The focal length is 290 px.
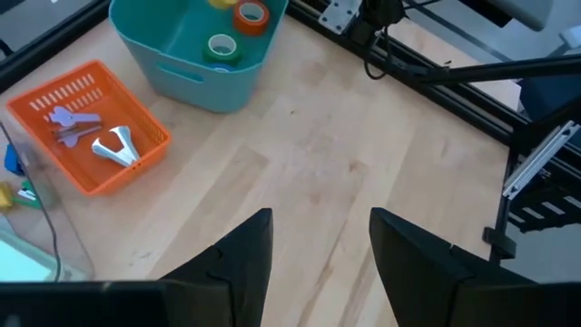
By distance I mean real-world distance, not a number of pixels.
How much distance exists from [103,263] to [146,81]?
26.5 centimetres

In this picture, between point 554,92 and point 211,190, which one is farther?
point 554,92

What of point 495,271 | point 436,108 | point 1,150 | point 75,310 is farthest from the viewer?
point 436,108

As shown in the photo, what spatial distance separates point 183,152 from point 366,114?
0.309m

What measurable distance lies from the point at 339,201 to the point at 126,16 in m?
0.378

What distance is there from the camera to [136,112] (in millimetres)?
384

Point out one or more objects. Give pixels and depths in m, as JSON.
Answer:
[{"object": "orange basket", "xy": [54, 94], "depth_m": 0.363}, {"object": "staple remover", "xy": [125, 155], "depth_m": 0.374}]

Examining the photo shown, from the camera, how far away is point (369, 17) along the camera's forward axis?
20.73 inches

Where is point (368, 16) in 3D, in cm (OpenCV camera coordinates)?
(13.6, -27.0, 52.6)

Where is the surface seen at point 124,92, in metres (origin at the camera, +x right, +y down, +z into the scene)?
(-0.213, -0.094, 0.370)

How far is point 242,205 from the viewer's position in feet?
1.325

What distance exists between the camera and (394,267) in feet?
0.281

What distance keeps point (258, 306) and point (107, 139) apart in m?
0.402

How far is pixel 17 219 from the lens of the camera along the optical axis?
33.8 cm

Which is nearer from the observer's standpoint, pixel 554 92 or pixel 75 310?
pixel 75 310

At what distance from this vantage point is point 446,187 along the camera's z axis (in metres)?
0.495

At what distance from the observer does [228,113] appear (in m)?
0.455

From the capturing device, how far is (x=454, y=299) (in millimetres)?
59
